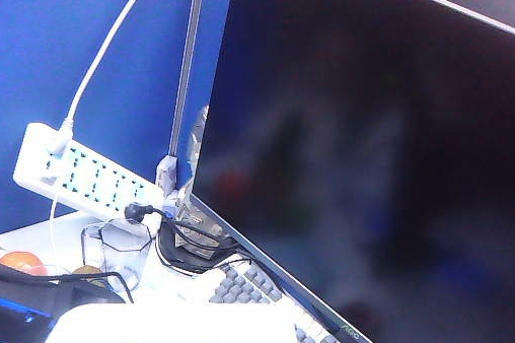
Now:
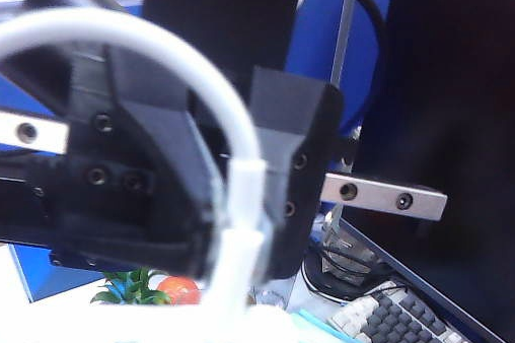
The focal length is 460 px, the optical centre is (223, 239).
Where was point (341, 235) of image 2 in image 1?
[192, 211]
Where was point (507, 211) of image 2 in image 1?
[327, 190]
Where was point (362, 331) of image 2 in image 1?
[210, 301]
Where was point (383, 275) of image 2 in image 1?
[231, 249]
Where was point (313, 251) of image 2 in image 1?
[167, 226]
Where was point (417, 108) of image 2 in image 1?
[257, 91]
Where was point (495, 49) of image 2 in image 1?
[320, 42]
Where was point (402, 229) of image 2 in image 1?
[245, 205]
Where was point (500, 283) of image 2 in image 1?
[322, 253]
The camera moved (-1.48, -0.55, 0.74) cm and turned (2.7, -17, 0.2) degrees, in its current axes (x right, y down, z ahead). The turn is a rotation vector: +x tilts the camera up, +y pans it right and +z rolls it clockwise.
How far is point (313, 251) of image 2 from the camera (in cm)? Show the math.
Match in image 1: (167, 226)
Lens distortion: small
Without the rotation = (167, 226) rotated by (-2.7, 17, -0.2) degrees = (305, 248)
Disparity in x = 305 − 313 = -8 px, too small to triangulate
Depth by eye ≈ 84.4 cm
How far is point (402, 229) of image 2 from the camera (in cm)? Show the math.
Match in image 1: (245, 205)
Lens distortion: small
Without the rotation = (245, 205) rotated by (-2.7, 17, -0.2) degrees = (388, 225)
Disparity in x = 388 − 402 = -14 px
Pixels from centre = 388 − 223 = 165 px
Depth = (focal length × move right − pixels from centre × move ahead) / disparity = (460 × (-1.48) − 165 × 0.74) / (-14) = (-680.8 − 122.1) / (-14) = -802.9 / (-14) = 57.4 cm
